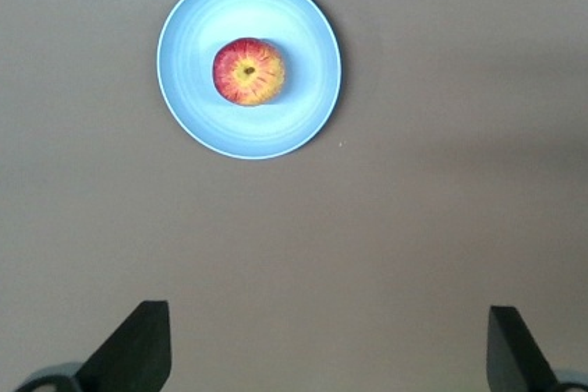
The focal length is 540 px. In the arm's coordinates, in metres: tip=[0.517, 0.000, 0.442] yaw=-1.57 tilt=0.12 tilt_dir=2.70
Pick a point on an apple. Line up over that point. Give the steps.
Apple: pixel (250, 64)
Where the gripper would land: (375, 108)
Gap right in the image ~ -0.120 m
Gap up in the image ~ 0.056 m
Image right, in the arm's axes = (cos(yaw), sin(yaw)) = (cos(-1.57), sin(-1.57)) = (0.001, -1.000)
Image up, in the arm's axes = (-sin(yaw), cos(yaw)) = (1.000, 0.001)
Move = gap right * image right + gap up * image up = -0.120 * (0.001, -1.000) + 0.056 * (1.000, 0.001) = (0.056, 0.120) m
New position = tip + move = (0.517, 0.000) + (0.056, 0.120) = (0.573, 0.120) m
Distance to move = sqrt(0.056**2 + 0.120**2) = 0.132 m
Lined up to begin with (within 0.02 m)? 0.132 >= 0.02, so no
